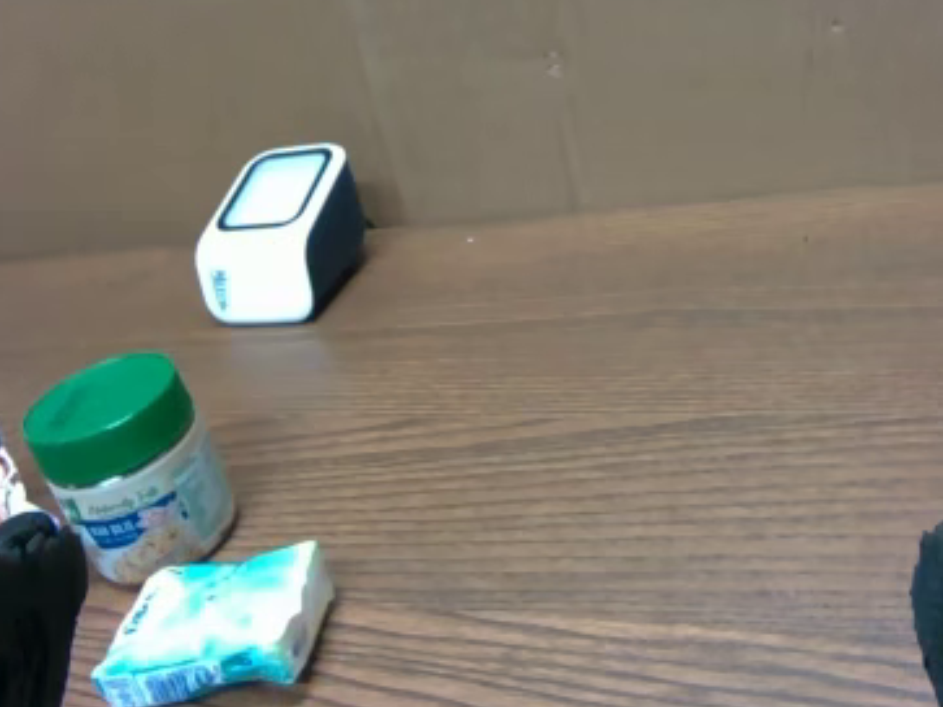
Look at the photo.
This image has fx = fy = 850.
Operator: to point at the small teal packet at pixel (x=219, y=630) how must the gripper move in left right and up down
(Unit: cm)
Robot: left: 10.7 cm, down: 17.9 cm
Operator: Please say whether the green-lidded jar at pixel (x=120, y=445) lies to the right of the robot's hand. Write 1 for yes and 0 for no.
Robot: 0
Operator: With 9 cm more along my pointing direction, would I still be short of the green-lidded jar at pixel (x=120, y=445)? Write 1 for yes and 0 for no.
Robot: 1
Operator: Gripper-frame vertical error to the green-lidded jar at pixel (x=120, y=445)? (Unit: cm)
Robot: down: 14.5 cm
